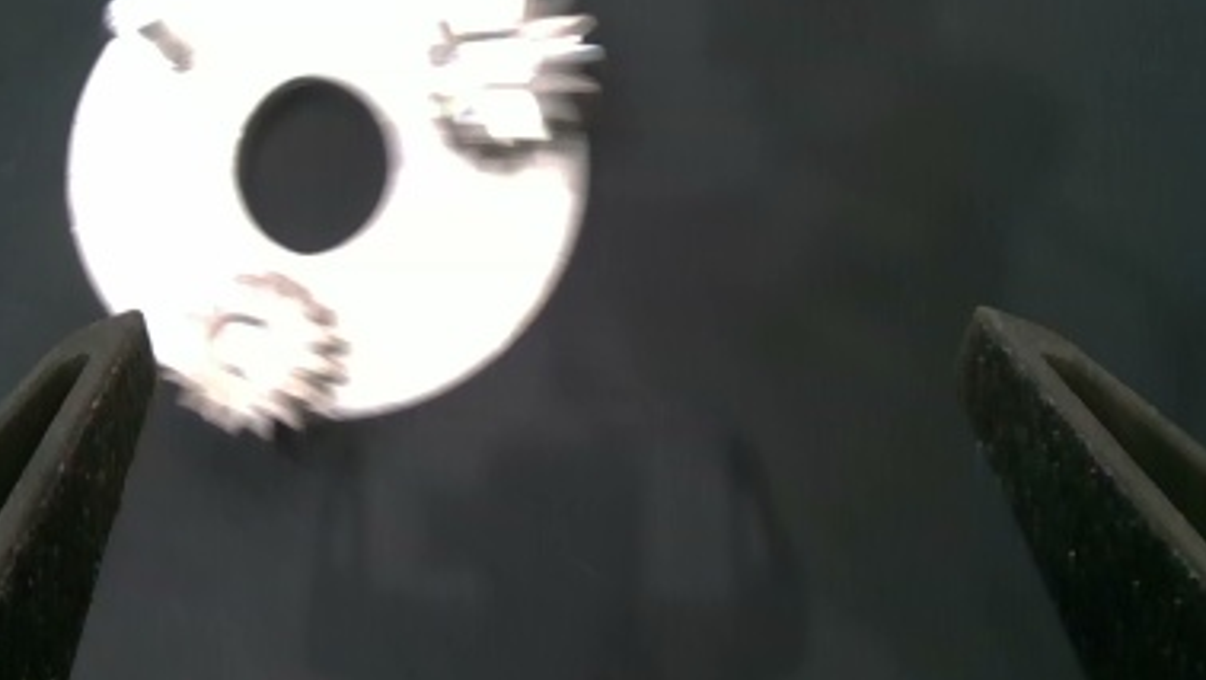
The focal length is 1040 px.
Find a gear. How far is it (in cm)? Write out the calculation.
Pixel: (260, 387)
Opposite edges: (224, 426), (309, 295)
Size in the image = sqrt((309 - 224)^2 + (426 - 295)^2) = 156 px
True size: about 4.2 cm
Depth = focal length * true size / size in the image = 1040 * 4.2 / 156 = 28.0 cm
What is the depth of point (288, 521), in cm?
29.3
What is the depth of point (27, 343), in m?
0.300
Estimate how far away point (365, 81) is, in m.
0.292
